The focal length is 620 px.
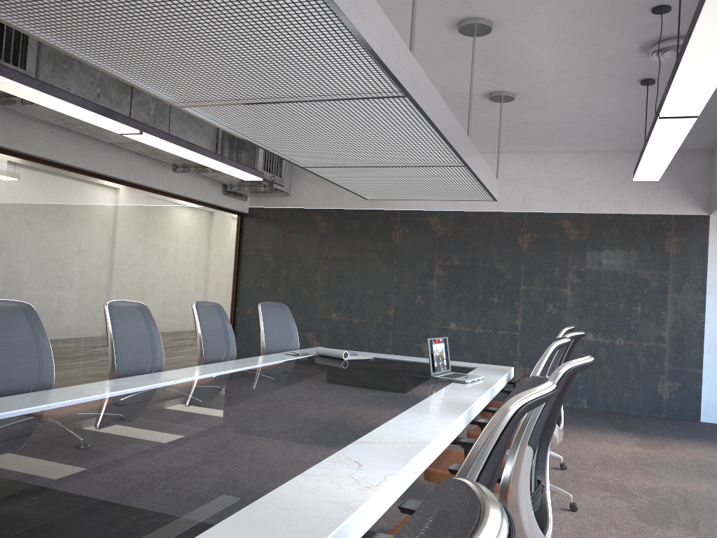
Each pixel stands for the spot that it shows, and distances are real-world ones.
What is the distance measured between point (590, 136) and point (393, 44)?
17.9 ft

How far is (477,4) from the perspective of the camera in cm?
428

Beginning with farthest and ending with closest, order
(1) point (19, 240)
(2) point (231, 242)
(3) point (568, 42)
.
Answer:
(2) point (231, 242) → (1) point (19, 240) → (3) point (568, 42)

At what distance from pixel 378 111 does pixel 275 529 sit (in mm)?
2423

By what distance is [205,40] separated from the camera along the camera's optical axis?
8.34ft

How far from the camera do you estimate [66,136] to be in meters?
6.39

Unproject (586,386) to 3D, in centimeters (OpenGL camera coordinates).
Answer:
(296, -152, -806)

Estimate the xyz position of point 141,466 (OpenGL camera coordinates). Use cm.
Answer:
(-67, -61, -193)

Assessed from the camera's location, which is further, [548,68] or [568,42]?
[548,68]

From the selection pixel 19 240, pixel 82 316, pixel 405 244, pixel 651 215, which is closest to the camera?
pixel 19 240

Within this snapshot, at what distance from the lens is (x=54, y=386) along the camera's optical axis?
6.57 meters

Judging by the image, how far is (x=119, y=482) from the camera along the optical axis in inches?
69.4

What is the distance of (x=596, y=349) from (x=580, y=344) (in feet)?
0.68

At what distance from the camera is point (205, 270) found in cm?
908

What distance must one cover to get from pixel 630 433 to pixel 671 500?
2314 mm

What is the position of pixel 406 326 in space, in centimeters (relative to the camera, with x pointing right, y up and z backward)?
(69, -83, -892)

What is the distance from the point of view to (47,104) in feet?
13.7

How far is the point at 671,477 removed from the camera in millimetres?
4976

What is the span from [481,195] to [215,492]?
15.3 ft

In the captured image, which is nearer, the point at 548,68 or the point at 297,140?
the point at 297,140

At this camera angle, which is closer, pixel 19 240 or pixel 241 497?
pixel 241 497

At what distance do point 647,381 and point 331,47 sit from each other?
6.88m

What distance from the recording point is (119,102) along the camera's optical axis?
5.76 meters
